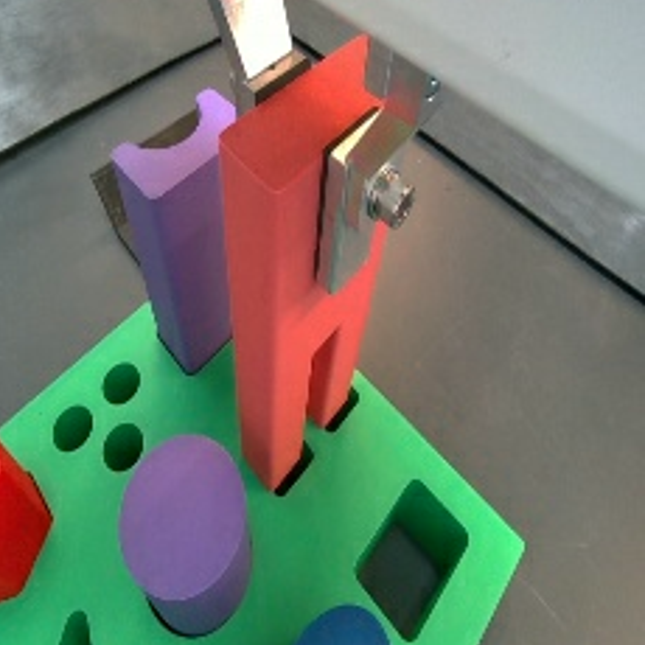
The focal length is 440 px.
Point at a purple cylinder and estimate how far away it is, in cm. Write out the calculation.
Location: (186, 537)
Edges: (121, 543), (249, 528)
Apparent size = √((249 − 121)² + (543 − 528)²) = 129 px
Actual size ≈ 4.9 cm
Depth = focal length × actual size / apparent size = 440 × 4.9 / 129 = 16.7 cm
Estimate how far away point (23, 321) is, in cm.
34.4
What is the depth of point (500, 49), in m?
0.063
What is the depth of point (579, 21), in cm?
5.5
